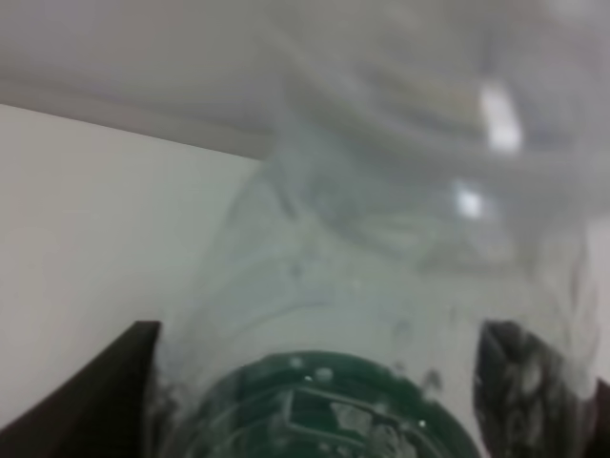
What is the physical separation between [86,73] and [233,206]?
10.6cm

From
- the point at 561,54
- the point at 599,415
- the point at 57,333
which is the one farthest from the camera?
the point at 561,54

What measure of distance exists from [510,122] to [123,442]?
0.905 feet

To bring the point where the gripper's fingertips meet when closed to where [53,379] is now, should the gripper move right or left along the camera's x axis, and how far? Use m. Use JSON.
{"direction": "left", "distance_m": 0.086}

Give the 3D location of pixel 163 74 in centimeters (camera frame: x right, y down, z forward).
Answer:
(-7.1, -8.0, 29.4)

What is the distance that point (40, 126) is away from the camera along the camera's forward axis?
12.12 inches

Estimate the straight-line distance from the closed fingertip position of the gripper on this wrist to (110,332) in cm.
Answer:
11.5

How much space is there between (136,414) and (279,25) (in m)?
0.211

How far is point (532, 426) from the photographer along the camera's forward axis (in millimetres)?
98

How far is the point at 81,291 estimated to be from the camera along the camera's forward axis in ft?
0.725

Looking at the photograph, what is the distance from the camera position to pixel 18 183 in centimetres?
27.0

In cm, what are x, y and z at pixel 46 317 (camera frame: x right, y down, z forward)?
(-9.3, 3.0, 21.0)

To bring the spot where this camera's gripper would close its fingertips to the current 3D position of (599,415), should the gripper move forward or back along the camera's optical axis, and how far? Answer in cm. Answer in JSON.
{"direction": "back", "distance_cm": 3.6}

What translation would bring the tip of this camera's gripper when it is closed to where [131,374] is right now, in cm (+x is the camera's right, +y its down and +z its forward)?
(-3.4, -0.7, -2.2)

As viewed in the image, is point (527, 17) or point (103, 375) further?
point (527, 17)

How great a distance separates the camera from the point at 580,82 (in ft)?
0.977

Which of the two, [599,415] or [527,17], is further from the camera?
[527,17]

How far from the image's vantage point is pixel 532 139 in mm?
314

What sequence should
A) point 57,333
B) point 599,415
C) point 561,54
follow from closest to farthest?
1. point 599,415
2. point 57,333
3. point 561,54

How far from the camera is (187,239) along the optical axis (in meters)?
0.253

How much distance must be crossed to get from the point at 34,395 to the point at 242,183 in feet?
0.461

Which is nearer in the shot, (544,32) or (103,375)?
(103,375)

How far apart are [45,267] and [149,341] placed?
0.462 ft

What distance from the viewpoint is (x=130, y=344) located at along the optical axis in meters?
0.106

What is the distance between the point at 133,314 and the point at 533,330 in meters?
0.159

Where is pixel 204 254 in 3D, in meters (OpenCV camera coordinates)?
(-0.043, 0.009, 0.249)

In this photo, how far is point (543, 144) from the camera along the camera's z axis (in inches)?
12.37
